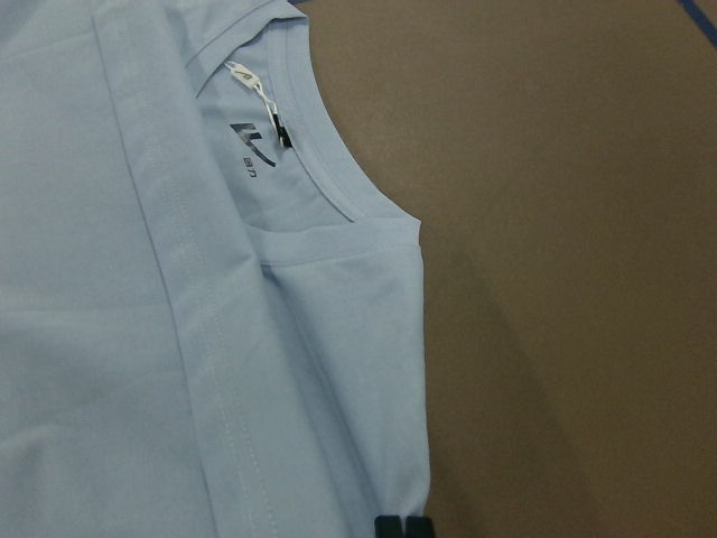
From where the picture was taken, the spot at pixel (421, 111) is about 29 centimeters away.
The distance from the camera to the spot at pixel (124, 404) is 22 centimeters.
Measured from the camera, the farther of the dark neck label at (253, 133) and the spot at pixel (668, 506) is the dark neck label at (253, 133).
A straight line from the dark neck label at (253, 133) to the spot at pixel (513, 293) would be 16 centimeters long.
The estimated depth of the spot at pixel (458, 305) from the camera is 24 centimeters.
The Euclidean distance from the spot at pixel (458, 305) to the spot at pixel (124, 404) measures 15 centimeters.
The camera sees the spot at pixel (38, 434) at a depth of 21 centimeters.
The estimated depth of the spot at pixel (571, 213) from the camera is 26 centimeters.
